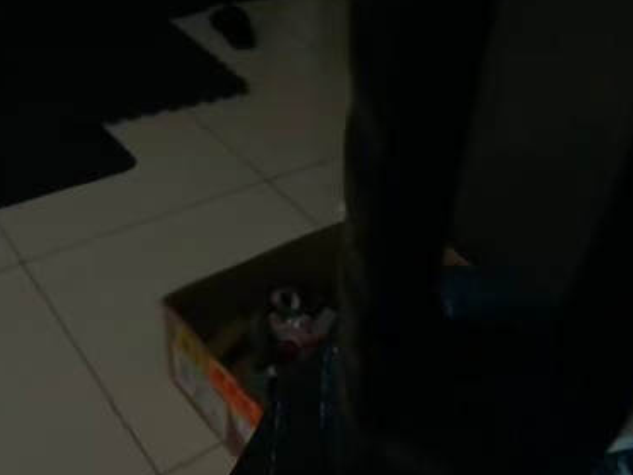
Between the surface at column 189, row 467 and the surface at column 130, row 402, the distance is 14 cm.
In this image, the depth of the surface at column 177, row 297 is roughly 95 cm.
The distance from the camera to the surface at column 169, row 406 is 100 cm.
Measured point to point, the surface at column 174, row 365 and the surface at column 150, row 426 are 9 cm apart.
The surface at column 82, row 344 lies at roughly 108 cm from the camera.
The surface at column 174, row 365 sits 100 cm from the camera.
